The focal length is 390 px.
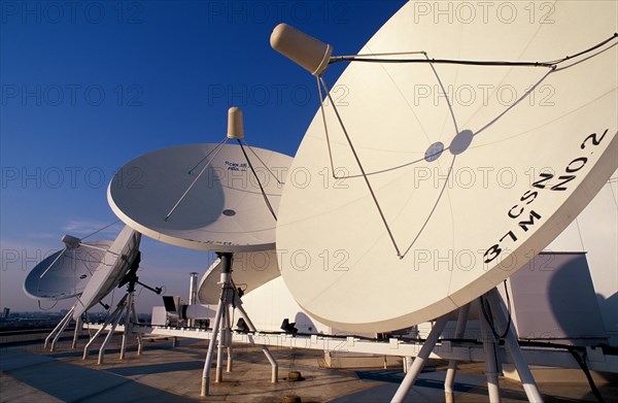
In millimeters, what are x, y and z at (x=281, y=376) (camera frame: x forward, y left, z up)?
(18438, 1302, -8352)

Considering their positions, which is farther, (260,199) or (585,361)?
(260,199)

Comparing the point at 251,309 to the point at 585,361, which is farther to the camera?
the point at 251,309

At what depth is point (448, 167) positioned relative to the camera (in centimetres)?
845

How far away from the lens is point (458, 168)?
813cm

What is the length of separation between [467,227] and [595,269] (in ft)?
60.8

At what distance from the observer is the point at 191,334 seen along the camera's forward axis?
20.5 m

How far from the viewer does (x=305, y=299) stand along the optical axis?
8578 mm

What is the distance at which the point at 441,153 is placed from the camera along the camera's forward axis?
29.7ft

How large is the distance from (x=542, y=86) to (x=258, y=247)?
12.2 m

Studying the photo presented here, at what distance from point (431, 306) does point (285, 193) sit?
7.52m

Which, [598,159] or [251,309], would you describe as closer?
[598,159]

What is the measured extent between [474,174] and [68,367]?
24604 mm

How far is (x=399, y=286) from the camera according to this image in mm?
7078

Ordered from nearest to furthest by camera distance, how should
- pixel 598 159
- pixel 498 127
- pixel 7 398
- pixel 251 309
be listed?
pixel 598 159, pixel 498 127, pixel 7 398, pixel 251 309

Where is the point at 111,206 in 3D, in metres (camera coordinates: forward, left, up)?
(16.38, 8.36, -0.22)

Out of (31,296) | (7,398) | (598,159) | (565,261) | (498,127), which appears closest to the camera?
(598,159)

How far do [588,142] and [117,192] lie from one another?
1711 centimetres

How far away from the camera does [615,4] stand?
6344 mm

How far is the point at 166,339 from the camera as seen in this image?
1849 inches

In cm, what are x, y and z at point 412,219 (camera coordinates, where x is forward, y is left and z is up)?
(845, -226, -38)

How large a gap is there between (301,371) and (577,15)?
1886 cm

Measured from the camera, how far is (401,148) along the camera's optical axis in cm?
1061
